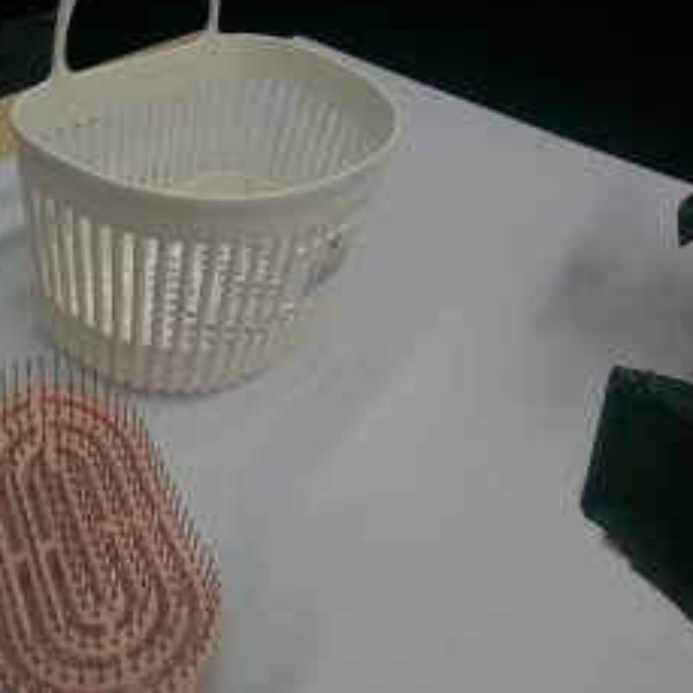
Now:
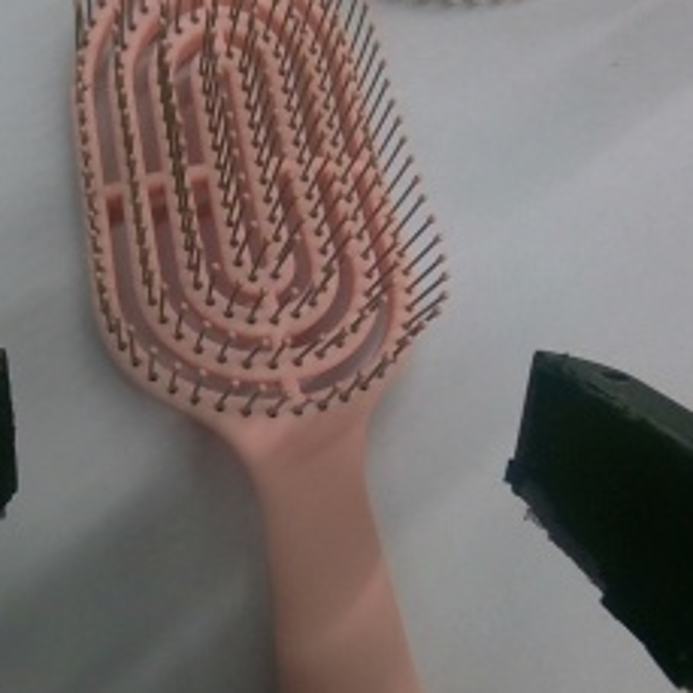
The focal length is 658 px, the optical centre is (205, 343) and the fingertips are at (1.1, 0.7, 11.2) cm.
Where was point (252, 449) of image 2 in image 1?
out of view
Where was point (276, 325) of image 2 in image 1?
[117, 645]
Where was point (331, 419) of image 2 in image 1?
out of view
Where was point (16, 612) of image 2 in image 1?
out of view
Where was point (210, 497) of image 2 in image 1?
out of view
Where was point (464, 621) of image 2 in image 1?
out of view
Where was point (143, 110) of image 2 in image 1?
[4, 508]
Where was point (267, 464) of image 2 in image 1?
out of view
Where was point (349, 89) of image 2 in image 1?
[144, 466]
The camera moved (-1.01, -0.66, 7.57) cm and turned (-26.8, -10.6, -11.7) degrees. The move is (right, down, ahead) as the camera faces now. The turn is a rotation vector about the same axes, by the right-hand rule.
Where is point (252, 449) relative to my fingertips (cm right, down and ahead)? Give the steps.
Match in image 1: out of view, so can't triangulate
Estimated depth ≈ 12.1 cm
Right of the camera = (x − centre x) × depth / focal length = (252 − 205) × 12.1 / 658 = 0.9 cm
Down from the camera = (y − centre y) × depth / focal length = (449 − 343) × 12.1 / 658 = 1.9 cm
Offset = (right, down, depth) − fingertips = (0.9, 1.9, 12.1) − (1.1, 0.7, 11.2) = (-0.2, 1.2, 0.9) cm
Is that point where the fingertips would close? maybe
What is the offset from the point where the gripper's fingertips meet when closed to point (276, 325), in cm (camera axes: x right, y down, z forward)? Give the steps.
Match in image 1: (117, 645)
Lens distortion: small
With the camera's turn undone = (117, 645) rotated by (26.8, 10.6, 11.7) degrees = (219, 309)
Parallax in x = 219 − 276 = -57 px
Pixels from centre = 219 − 205 = 14 px
Depth = (focal length × move right − pixels from centre × move ahead) / parallax = (658 × (-1.01) − 14 × 7.57) / (-57) = (-664.58 − 105.98) / (-57) = -770.56 / (-57) = 13.5 cm
Right of the camera = (x − centre x) × depth / focal length = (276 − 205) × 13.5 / 658 = 1.5 cm
Down from the camera = (y − centre y) × depth / focal length = (325 − 343) × 13.5 / 658 = -0.4 cm
Offset = (right, down, depth) − fingertips = (1.5, -0.4, 13.5) − (1.1, 0.7, 11.2) = (0.4, -1.1, 2.3) cm
Is that point where the fingertips would close? no
